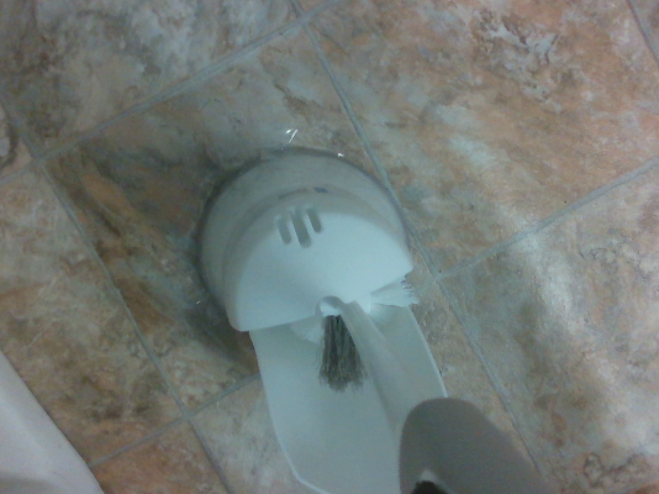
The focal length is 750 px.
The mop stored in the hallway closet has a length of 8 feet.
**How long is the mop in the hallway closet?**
8 feet

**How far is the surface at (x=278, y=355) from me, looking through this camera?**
About 0.427 meters.

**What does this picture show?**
A white plastic holder with a long-handled brush in it stands on a brownish tiled floor, seen from above.

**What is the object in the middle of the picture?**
It is a white toilet brush in its holder.

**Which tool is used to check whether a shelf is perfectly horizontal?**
A spirit level

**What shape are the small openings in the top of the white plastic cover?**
They are narrow slots with rounded ends.

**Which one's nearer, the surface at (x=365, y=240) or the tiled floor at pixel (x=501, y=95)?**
The surface at (x=365, y=240).

